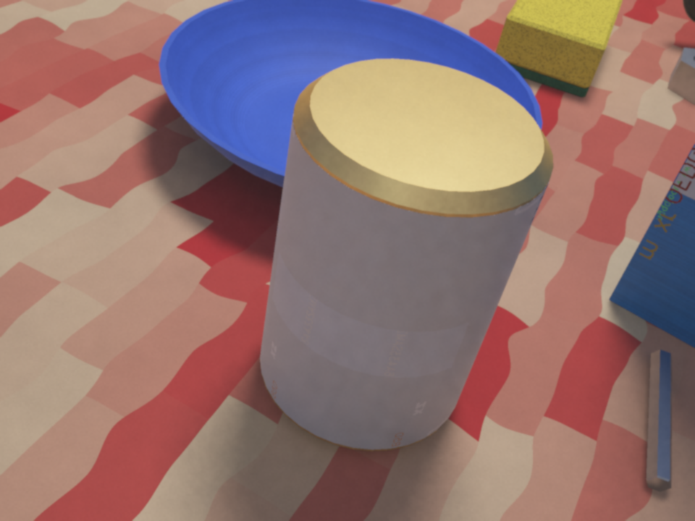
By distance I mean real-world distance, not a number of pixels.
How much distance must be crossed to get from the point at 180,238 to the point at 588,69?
0.911 ft

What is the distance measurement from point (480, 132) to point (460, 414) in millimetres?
113

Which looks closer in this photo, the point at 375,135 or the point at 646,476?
the point at 375,135

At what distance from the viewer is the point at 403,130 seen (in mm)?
209

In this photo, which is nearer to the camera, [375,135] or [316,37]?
[375,135]

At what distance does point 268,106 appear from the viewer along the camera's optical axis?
40.6 centimetres

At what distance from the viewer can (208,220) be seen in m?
0.338

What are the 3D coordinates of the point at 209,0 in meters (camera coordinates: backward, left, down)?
(-0.495, 0.088, -0.165)

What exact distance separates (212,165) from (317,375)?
15.9cm

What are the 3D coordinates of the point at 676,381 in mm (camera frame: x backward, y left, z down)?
(-312, -132, 49)

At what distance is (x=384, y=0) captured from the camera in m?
0.540

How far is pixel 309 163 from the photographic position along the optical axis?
0.664 feet

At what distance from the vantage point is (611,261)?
36.3cm

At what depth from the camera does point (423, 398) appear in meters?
0.245

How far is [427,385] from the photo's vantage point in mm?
240

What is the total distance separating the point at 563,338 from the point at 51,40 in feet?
1.027

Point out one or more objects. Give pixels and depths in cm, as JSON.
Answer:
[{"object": "can", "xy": [394, 246], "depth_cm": 19.9}]

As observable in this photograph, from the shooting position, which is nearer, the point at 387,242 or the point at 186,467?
the point at 387,242
